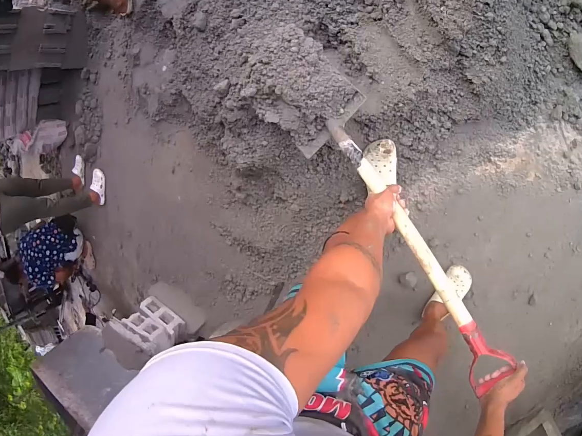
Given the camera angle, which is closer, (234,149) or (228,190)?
(234,149)

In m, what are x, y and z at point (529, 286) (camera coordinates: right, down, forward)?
(0.970, 0.290, 1.019)

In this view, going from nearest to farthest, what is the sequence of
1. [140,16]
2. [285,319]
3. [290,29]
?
[285,319]
[290,29]
[140,16]

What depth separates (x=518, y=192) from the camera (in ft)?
3.110

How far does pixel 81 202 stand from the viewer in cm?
174.9

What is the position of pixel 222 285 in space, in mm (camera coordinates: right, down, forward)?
(-377, 364, 1678)

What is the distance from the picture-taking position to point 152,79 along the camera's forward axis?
4.534 feet

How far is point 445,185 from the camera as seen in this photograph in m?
1.048

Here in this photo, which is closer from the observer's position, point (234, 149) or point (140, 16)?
point (234, 149)

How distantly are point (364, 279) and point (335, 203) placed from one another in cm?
83.4

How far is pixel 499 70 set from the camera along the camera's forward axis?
0.718 metres

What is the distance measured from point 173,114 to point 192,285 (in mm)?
991

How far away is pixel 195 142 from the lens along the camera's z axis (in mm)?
1465

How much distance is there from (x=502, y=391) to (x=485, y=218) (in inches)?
29.23

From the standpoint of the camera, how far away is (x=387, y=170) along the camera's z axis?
1041mm

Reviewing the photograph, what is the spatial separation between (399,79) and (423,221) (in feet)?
1.816

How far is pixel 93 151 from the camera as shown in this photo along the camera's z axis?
6.381 feet

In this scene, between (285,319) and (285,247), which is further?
(285,247)

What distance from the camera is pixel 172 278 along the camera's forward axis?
6.305ft

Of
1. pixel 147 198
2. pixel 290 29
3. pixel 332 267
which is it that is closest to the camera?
pixel 332 267

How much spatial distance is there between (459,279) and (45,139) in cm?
285.3

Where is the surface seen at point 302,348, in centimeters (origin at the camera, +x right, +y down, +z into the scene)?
(0.8, 10.6, 24.3)

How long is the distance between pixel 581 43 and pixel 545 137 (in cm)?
39.6
